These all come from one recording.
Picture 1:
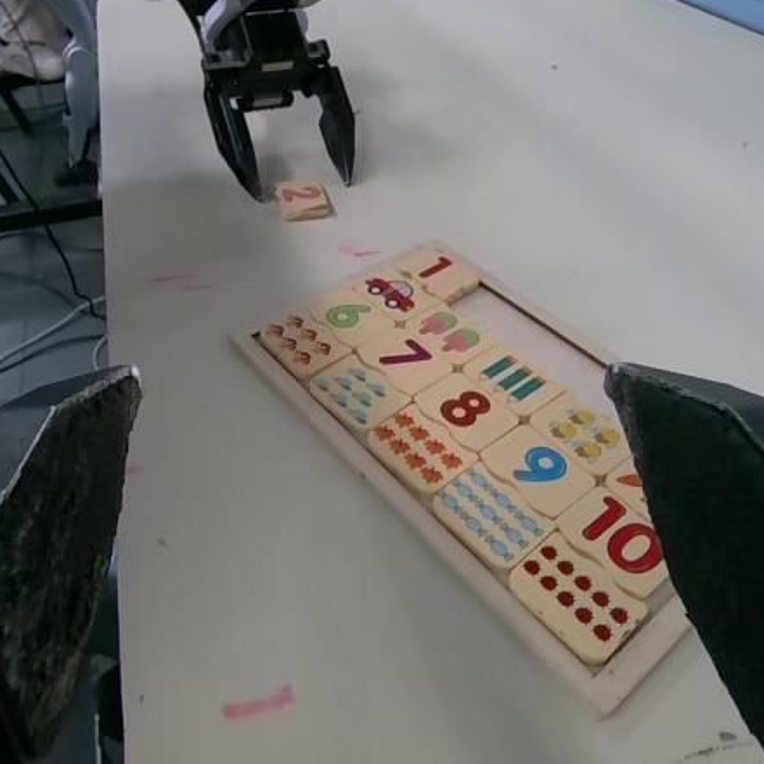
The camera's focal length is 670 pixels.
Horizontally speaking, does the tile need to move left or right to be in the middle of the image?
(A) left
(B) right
(A)
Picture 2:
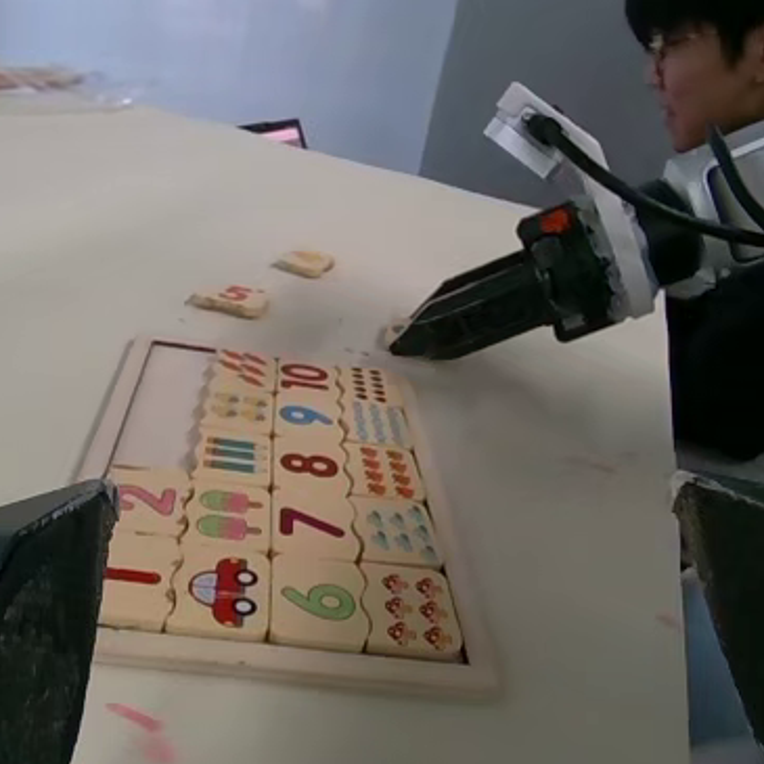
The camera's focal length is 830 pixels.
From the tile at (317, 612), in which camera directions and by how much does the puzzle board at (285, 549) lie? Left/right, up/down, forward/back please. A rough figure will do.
left: 10mm, then up: 14mm, then forward: 22mm
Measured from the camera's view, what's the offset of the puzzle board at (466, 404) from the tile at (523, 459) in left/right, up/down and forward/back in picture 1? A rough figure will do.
left: 16mm, then up: 19mm, then forward: 21mm
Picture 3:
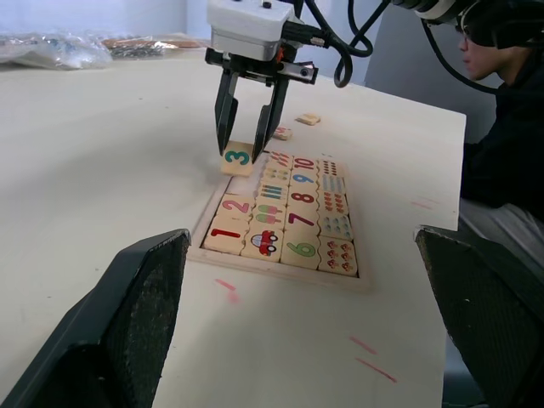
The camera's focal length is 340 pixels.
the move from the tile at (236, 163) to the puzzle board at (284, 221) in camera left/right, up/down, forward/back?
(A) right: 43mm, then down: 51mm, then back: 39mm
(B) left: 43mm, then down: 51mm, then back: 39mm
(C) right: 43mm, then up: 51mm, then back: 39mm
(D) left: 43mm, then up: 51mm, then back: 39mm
(A)
